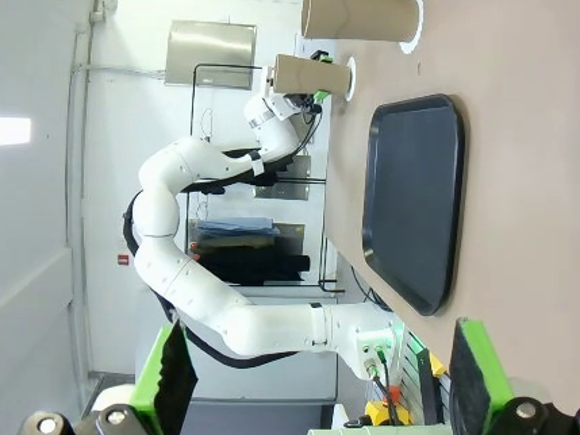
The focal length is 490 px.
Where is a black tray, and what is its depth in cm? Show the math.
Position in the image: (411, 211)
Edge pixels: (405, 299), (420, 98)
Size in the image = √((420 − 405)² + (299 − 98)²) = 202 px
Actual size ≈ 26.3 cm
Distance from the camera = focal length × actual size ÷ size in the image = 490 × 26.3 ÷ 202 = 63.8 cm
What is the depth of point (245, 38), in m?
4.307
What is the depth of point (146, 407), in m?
0.102
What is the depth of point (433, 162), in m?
0.587
